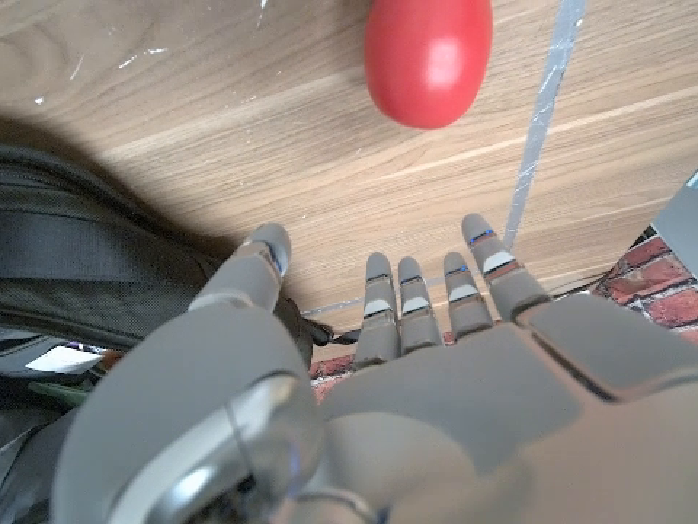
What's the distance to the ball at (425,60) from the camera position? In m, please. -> approx. 0.163 meters
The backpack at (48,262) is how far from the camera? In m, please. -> approx. 0.229 meters
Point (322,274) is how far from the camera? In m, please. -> approx. 0.459 meters
